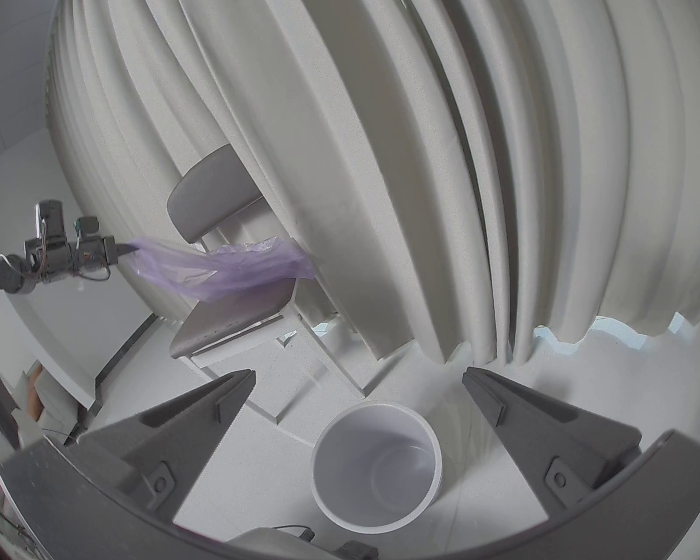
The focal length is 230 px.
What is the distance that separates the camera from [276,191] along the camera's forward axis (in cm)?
42.4

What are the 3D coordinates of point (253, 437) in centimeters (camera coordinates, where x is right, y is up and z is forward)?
(-34.3, -56.4, 68.9)

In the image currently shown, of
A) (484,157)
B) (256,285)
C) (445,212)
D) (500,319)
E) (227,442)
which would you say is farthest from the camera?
(227,442)

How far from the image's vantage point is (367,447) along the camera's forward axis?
463 millimetres

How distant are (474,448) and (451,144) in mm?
628

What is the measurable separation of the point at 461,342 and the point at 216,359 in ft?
2.254

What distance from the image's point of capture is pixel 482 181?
26.9 cm

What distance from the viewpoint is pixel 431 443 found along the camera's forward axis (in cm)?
30.0

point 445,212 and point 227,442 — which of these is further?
point 227,442

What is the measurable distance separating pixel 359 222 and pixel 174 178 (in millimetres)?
733

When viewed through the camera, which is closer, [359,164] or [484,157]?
[484,157]

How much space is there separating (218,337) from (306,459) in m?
0.451

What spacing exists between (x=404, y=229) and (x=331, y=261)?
0.205 meters

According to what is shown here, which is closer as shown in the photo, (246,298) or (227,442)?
(246,298)

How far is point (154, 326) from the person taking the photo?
2.180 m

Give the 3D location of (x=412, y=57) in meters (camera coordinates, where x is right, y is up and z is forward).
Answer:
(0.076, 0.273, 0.195)

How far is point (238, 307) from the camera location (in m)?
0.462

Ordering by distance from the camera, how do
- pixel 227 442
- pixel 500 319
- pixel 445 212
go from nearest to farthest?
pixel 445 212 < pixel 500 319 < pixel 227 442

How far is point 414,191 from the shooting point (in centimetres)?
37.4

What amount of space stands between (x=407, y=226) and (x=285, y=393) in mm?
753

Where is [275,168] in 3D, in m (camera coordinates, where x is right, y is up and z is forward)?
(-0.147, 0.216, 0.400)

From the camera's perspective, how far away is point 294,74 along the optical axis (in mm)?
318

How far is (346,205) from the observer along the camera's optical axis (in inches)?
18.55
